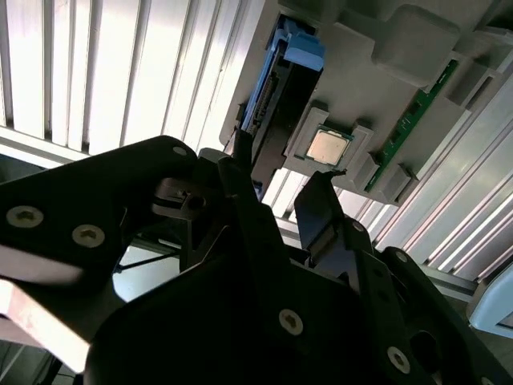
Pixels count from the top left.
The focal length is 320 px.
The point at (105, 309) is 0.264 m above the table.
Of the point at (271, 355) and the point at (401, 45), the point at (271, 355) is higher.
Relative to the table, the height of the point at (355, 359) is 0.265 m.
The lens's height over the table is 0.303 m.
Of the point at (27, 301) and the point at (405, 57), the point at (27, 301) is higher.
